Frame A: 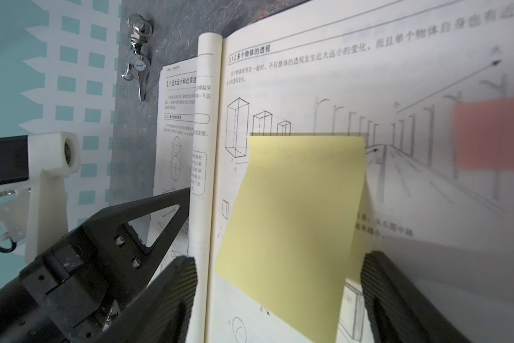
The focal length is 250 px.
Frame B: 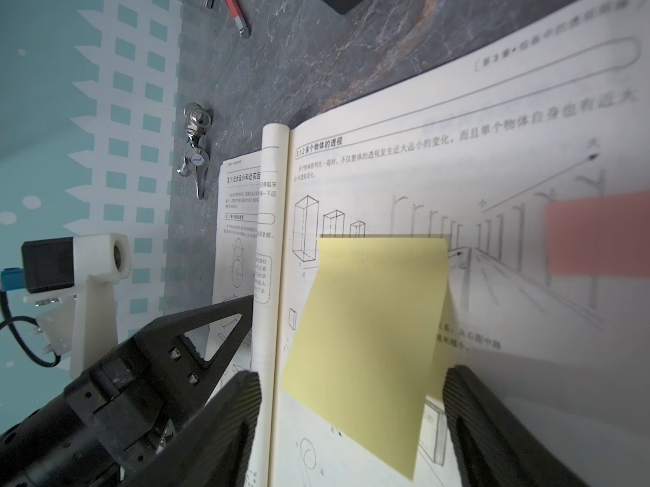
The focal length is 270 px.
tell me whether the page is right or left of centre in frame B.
right
